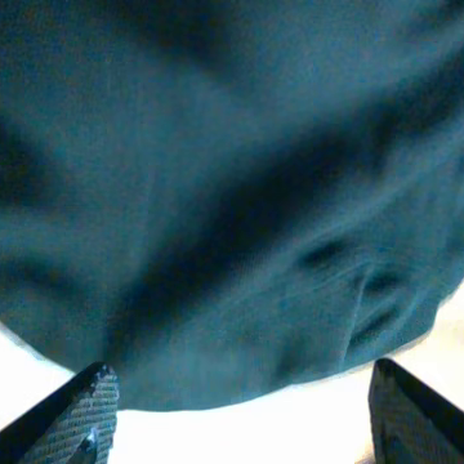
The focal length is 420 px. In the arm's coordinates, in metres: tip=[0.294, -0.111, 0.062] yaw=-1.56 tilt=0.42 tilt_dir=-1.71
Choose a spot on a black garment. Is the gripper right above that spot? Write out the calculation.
Black garment: pixel (209, 182)
Spot straight below the gripper: (151, 233)
Gap right in the image ≈ 0.023 m
Gap up in the image ≈ 0.017 m
Image right, in the arm's axes = (cos(yaw), sin(yaw)) = (cos(-1.56), sin(-1.56)) = (0.011, -1.000)
Image up, in the arm's axes = (-sin(yaw), cos(yaw)) = (1.000, 0.011)
Move = gap right × image right + gap up × image up = 0.023 × (0.011, -1.000) + 0.017 × (1.000, 0.011) = (0.017, -0.023) m
Target = tip + move = (0.294, -0.111) + (0.017, -0.023) = (0.311, -0.134) m
Length of the move = √(0.017² + (-0.023)²) = 0.029 m
Lined up (within 0.02 m)? 0.029 ≥ 0.02, so no
